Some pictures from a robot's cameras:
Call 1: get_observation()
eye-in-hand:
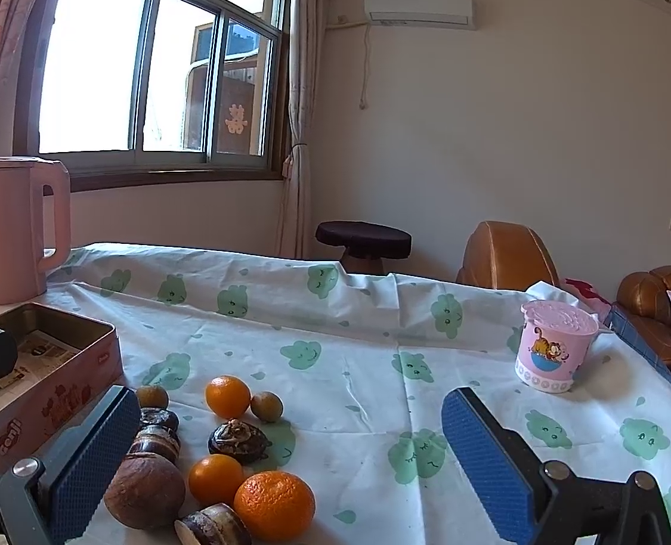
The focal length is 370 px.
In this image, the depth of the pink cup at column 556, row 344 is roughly 0.349 m.
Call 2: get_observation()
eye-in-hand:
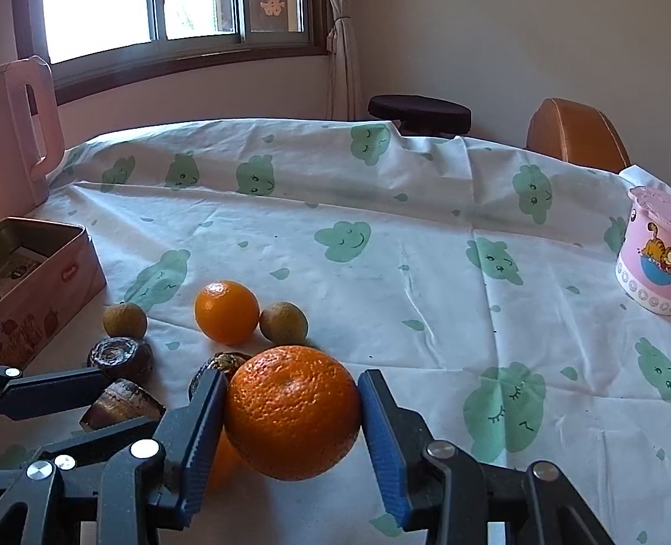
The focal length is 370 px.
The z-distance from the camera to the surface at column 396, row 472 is 0.073 m.
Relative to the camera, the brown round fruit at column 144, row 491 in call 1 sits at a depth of 0.147 m.
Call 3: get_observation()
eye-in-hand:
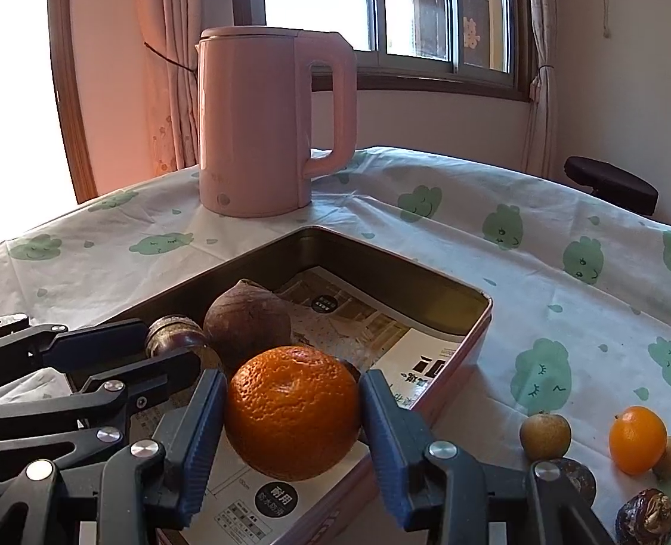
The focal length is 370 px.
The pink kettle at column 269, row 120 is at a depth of 0.359 m.
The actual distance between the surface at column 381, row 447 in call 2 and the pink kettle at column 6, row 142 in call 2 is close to 0.517 m.
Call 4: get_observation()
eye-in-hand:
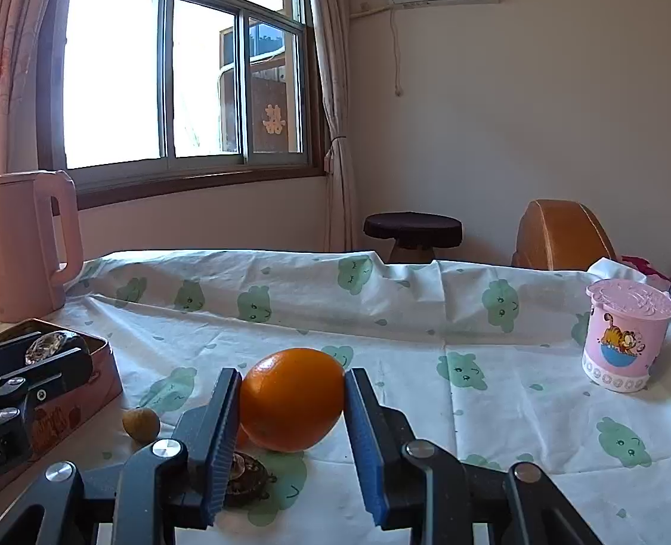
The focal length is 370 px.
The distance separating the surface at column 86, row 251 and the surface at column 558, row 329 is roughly 1.377 m.
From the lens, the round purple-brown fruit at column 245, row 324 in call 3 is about 0.181 m away.
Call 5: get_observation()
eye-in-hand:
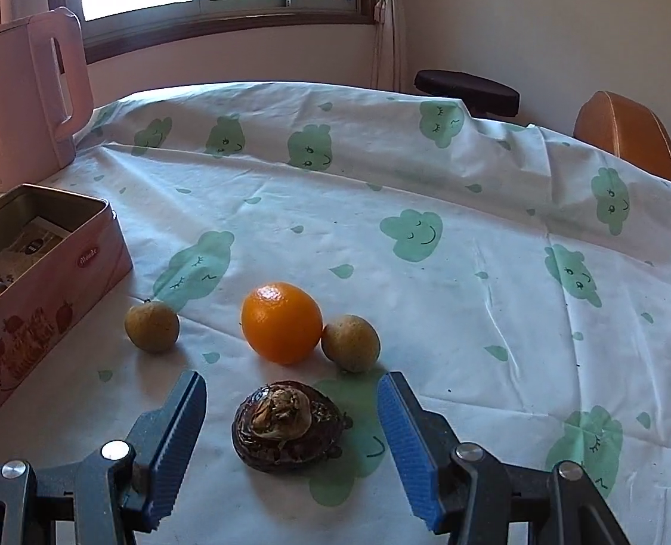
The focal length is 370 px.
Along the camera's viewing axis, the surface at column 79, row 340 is 0.165 m out.
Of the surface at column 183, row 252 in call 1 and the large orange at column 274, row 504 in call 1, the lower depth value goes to the large orange at column 274, row 504 in call 1.
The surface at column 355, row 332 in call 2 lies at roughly 0.211 m from the camera.
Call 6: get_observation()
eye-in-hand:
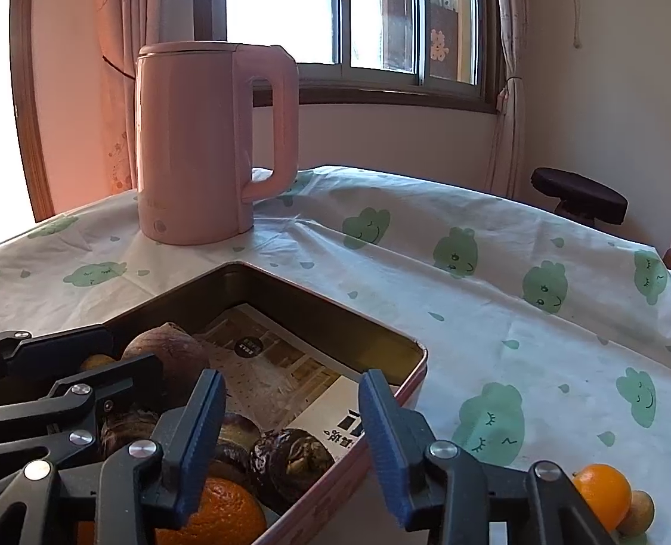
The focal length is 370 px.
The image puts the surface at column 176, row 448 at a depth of 0.070 m.
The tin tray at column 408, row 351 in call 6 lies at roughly 0.186 m from the camera.
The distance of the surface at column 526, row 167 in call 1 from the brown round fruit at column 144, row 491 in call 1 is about 2.604 m.
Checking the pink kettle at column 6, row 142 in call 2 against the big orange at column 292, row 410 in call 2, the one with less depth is the big orange.
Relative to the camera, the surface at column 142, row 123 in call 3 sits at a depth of 0.866 m.
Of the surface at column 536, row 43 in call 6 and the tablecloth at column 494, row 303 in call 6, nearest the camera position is the tablecloth at column 494, row 303 in call 6.
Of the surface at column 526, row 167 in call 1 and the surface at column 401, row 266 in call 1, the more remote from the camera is the surface at column 401, row 266 in call 1.
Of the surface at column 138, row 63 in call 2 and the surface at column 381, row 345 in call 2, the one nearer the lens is the surface at column 381, row 345 in call 2.
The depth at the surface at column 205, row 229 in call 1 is 1.847 m.
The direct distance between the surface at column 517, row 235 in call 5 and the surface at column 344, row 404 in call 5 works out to 0.196 m.
